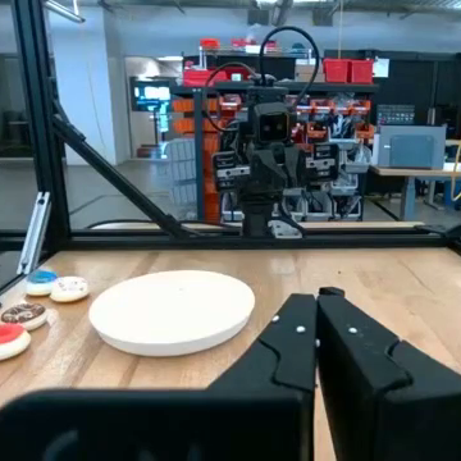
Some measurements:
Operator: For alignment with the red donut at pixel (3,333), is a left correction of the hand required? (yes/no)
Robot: Yes
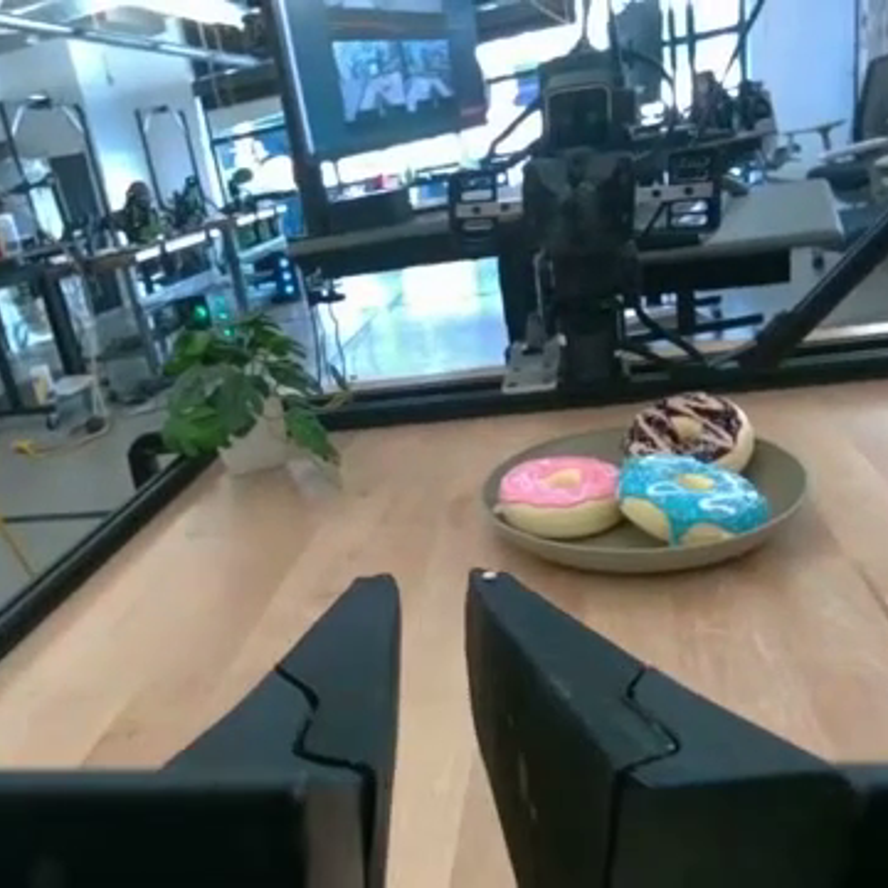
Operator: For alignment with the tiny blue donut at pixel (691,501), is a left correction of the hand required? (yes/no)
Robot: No
